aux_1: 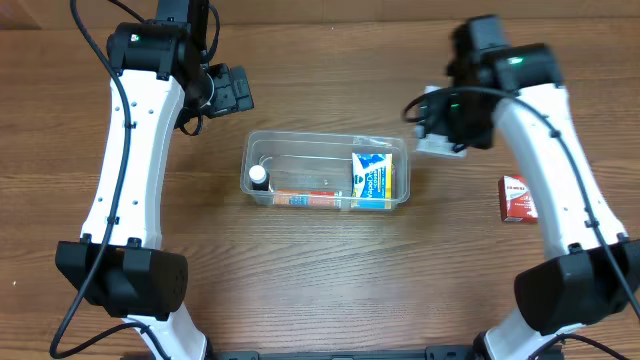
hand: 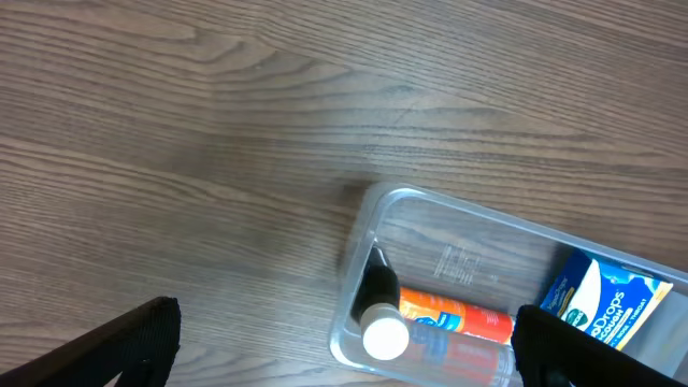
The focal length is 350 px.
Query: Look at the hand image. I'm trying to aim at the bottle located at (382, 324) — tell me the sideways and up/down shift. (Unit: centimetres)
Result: right by 2.3 cm, then down by 9.7 cm
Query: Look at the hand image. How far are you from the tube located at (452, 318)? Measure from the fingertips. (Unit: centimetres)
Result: 25.4 cm
